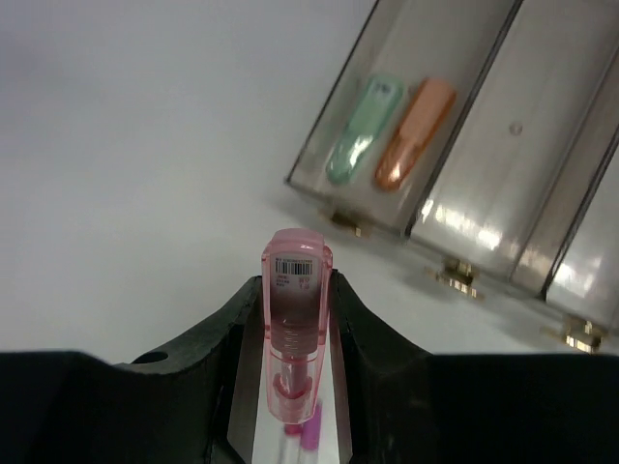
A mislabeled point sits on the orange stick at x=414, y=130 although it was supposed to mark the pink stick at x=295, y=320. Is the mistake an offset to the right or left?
right
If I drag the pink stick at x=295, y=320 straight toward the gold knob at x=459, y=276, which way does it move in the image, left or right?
right
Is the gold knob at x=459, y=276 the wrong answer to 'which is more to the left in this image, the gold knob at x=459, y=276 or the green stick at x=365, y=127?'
yes
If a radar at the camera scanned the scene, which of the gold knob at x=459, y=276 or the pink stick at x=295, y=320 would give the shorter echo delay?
the pink stick
